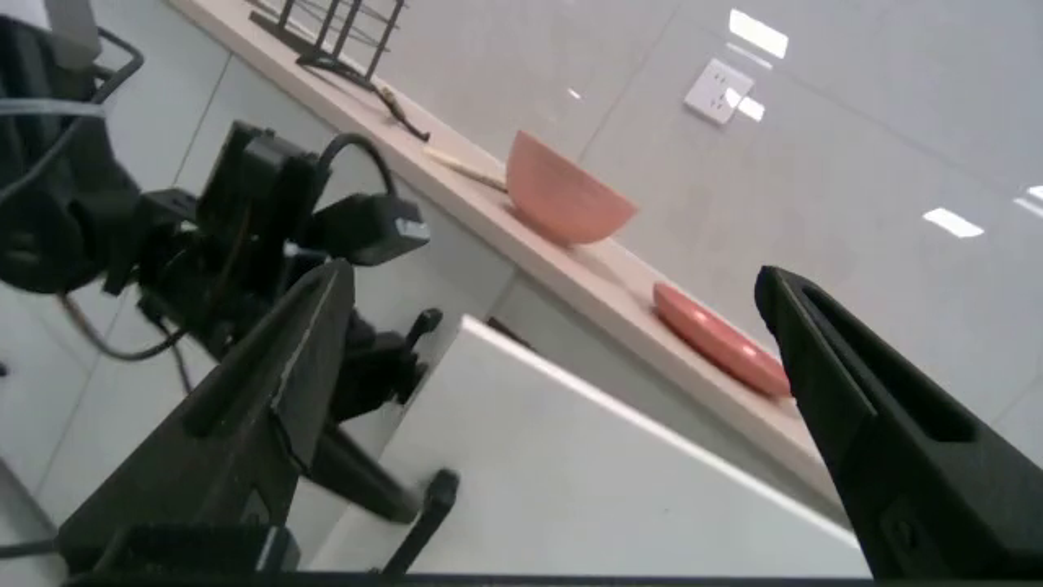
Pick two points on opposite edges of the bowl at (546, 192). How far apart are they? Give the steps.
True size ≈ 12.4 cm
Opposite edges: (507, 166), (610, 234)
Size in pixels = √((610 − 507)² + (234 − 166)²) = 123 px
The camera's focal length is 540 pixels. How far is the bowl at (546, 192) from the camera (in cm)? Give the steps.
Depth = focal length × true size / size in pixels = 540 × 12.4 / 123 = 54.4 cm
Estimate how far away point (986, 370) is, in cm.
80.4
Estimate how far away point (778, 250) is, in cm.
89.6
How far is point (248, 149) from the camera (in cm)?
27.1
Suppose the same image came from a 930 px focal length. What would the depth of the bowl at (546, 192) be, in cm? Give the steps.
Depth = focal length × true size / size in pixels = 930 × 12.4 / 123 = 93.8 cm
